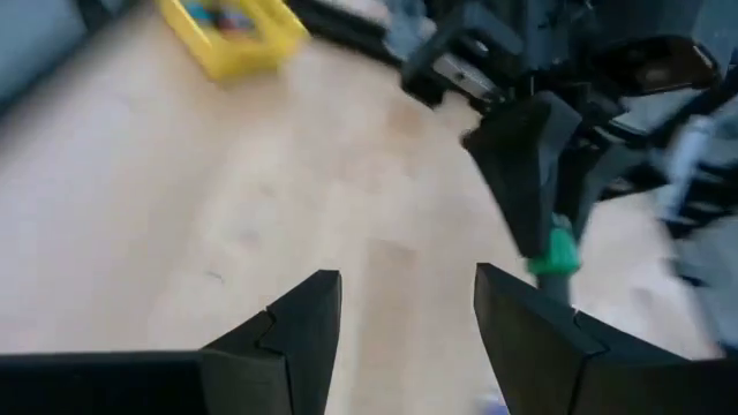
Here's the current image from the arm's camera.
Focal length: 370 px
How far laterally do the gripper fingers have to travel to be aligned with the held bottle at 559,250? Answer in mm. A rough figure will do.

About 79 mm right.

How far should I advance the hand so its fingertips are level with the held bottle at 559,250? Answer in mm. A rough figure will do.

About 65 mm.

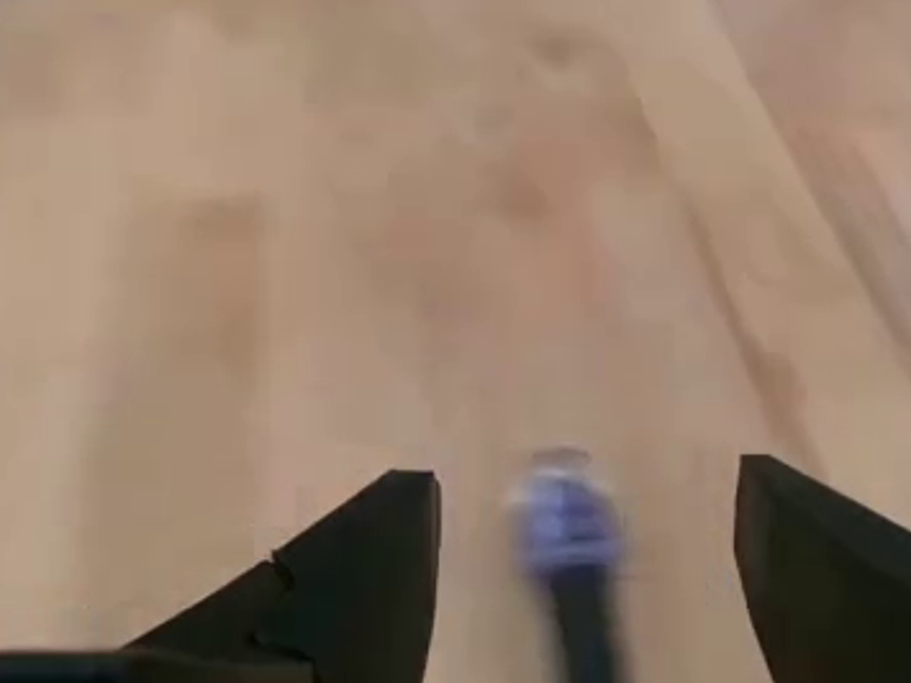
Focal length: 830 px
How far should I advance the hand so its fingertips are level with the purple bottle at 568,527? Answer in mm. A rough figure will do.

About 75 mm.

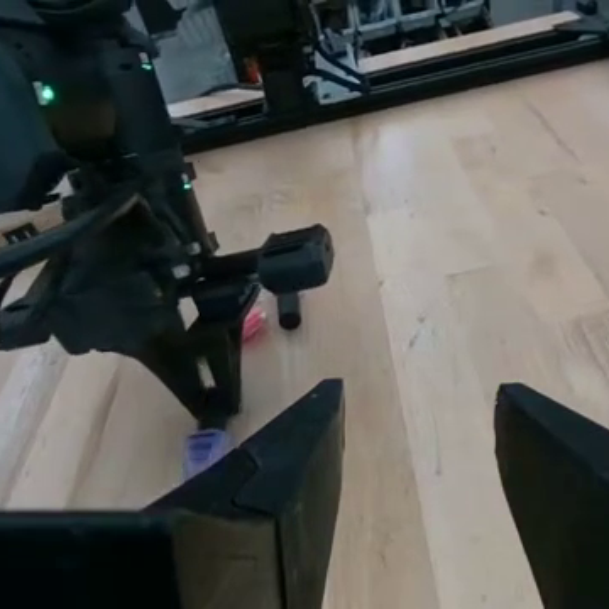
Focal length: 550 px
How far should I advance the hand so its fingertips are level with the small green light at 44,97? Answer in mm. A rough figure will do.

About 109 mm.

